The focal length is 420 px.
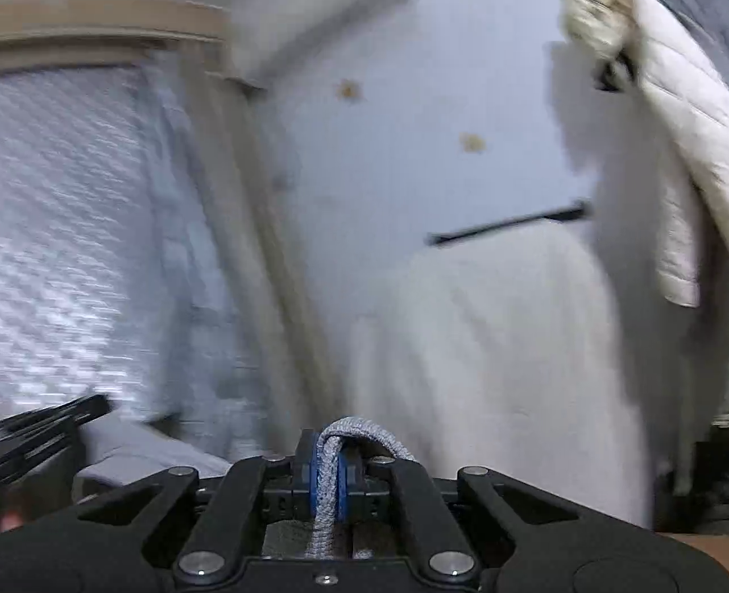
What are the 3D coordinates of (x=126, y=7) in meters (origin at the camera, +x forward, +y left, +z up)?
(1.496, 1.081, 1.460)

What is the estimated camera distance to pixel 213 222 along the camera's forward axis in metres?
1.662

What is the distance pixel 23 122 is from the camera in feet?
3.856

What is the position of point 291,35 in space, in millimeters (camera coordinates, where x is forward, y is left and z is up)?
(1617, 283, 1156)

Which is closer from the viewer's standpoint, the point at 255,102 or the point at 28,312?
the point at 28,312

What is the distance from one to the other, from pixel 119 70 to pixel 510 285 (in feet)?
6.091

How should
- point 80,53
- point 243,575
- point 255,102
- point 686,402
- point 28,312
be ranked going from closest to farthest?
point 243,575 < point 686,402 < point 28,312 < point 80,53 < point 255,102

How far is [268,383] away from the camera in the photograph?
1.595 m

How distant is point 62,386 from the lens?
1.095 metres

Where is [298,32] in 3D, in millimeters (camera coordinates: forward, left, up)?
(1602, 251, 1158)

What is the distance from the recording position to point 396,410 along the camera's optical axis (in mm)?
1112

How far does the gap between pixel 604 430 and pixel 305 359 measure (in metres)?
1.193

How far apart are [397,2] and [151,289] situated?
57.46 inches

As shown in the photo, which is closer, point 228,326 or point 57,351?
point 57,351

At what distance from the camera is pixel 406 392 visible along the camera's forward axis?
1.085m

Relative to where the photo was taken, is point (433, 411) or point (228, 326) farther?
point (228, 326)

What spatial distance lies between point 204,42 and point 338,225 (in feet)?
4.145

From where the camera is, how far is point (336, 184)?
5.571 feet

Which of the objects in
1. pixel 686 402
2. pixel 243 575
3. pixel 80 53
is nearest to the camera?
pixel 243 575

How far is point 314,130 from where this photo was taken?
1.741 m

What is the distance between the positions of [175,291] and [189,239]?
0.217m

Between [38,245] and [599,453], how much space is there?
174.5 centimetres

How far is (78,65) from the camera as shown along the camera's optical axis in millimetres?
1387
